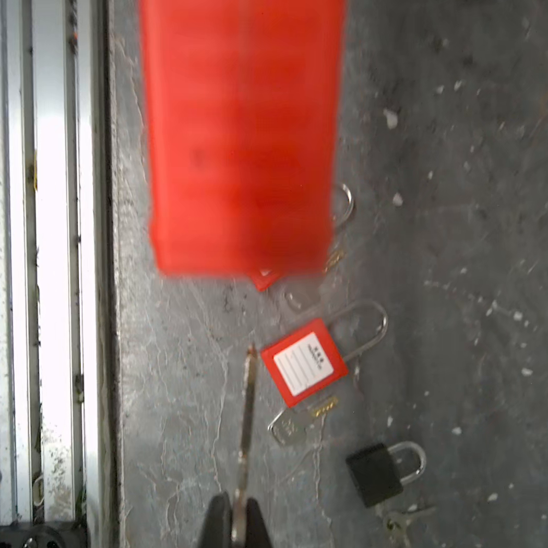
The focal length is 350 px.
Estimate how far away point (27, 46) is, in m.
0.246
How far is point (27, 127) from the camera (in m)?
0.245
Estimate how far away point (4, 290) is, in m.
0.243
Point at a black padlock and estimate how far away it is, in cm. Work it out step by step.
Location: (378, 481)
Edges: (377, 443), (401, 492)
Apparent size = sqrt((401 - 377)^2 + (492 - 443)^2) = 55 px
Physical size: about 3.4 cm
Depth = focal length * physical size / apparent size = 350 * 3.4 / 55 = 21.6 cm
